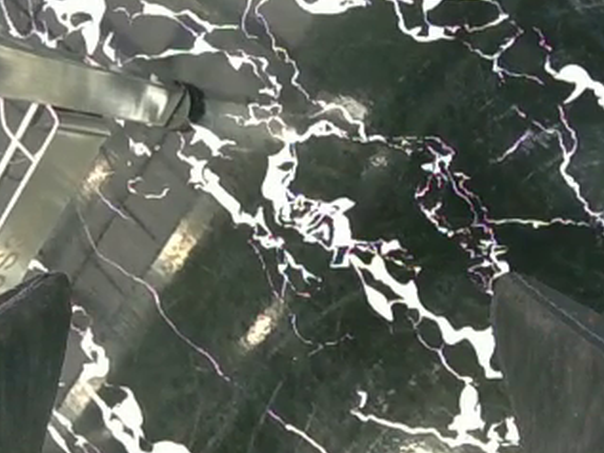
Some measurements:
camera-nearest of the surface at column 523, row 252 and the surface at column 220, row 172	the surface at column 523, row 252
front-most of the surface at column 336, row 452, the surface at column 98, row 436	the surface at column 336, row 452
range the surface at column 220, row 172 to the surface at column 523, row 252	135 mm
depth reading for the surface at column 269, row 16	321 mm
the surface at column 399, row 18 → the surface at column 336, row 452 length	180 mm
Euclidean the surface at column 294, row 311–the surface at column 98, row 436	126 mm
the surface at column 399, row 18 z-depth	296 mm
